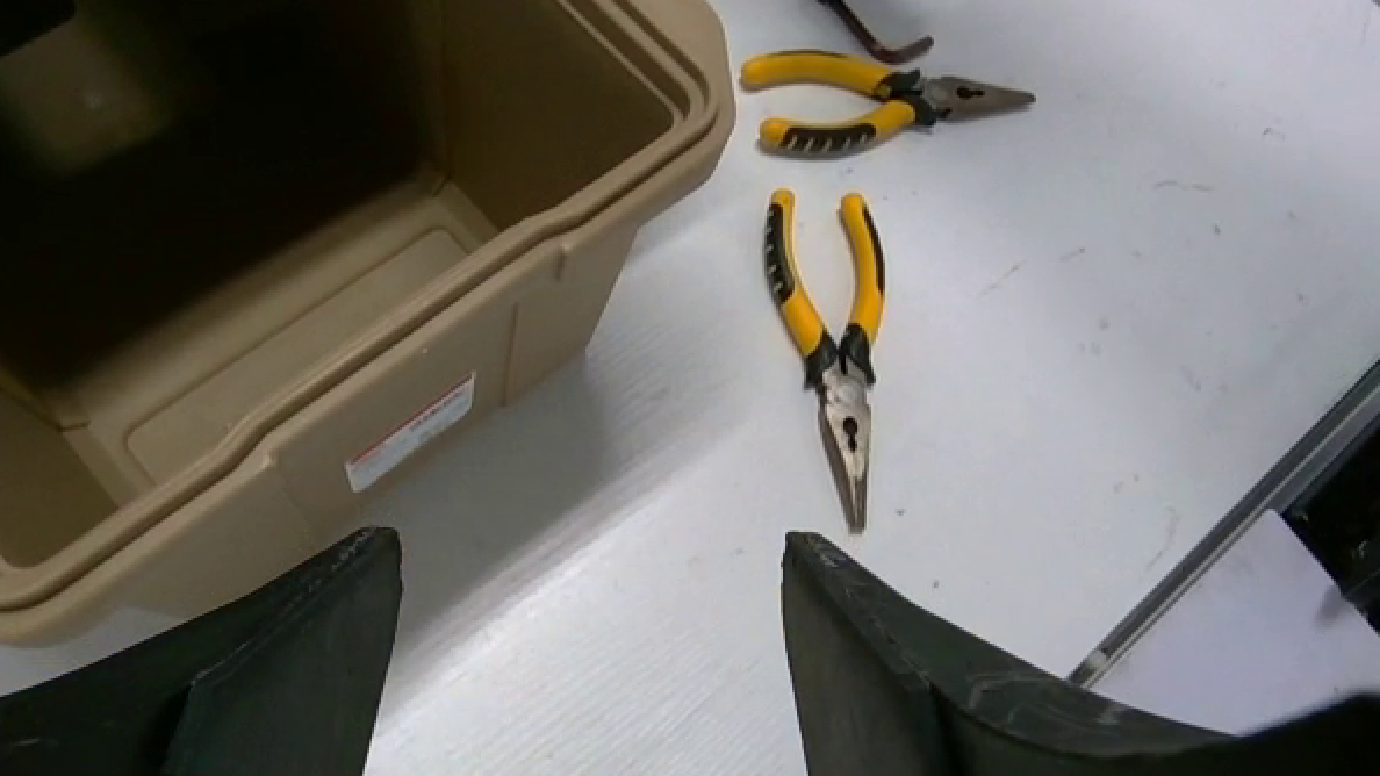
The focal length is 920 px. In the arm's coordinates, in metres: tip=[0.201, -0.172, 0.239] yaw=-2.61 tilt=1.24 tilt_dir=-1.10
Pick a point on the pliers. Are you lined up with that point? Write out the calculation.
Pliers: pixel (911, 101)
Where the gripper would land, going straight down: (506, 687)
Offset right in the image ≈ 0.192 m
Offset up in the image ≈ 0.297 m
Image right, in the arm's axes = (cos(yaw), sin(yaw)) = (cos(-2.61), sin(-2.61)) = (-0.862, -0.507)
Image up, in the arm's axes = (-sin(yaw), cos(yaw)) = (0.507, -0.862)
Move = offset right * image right + offset up * image up = 0.192 * (-0.862, -0.507) + 0.297 * (0.507, -0.862) = (-0.015, -0.353) m
New position = tip + move = (0.201, -0.172) + (-0.015, -0.353) = (0.186, -0.525) m
Distance to move = sqrt((-0.015)^2 + (-0.353)^2) = 0.353 m
Lined up (within 0.02 m)? 0.353 >= 0.02, so no
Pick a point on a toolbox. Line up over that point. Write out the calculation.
Toolbox: pixel (247, 231)
Where the gripper would land, going straight down: (506, 687)
Offset right in the image ≈ -0.124 m
Offset up in the image ≈ 0.191 m
Image right, in the arm's axes = (cos(yaw), sin(yaw)) = (cos(-2.61), sin(-2.61)) = (-0.862, -0.507)
Image up, in the arm's axes = (-sin(yaw), cos(yaw)) = (0.507, -0.862)
Move = offset right * image right + offset up * image up = -0.124 * (-0.862, -0.507) + 0.191 * (0.507, -0.862) = (0.204, -0.102) m
New position = tip + move = (0.201, -0.172) + (0.204, -0.102) = (0.405, -0.274) m
Distance to move = sqrt(0.204^2 + (-0.102)^2) = 0.228 m
Lined up to begin with (within 0.02 m)? 0.228 >= 0.02, so no
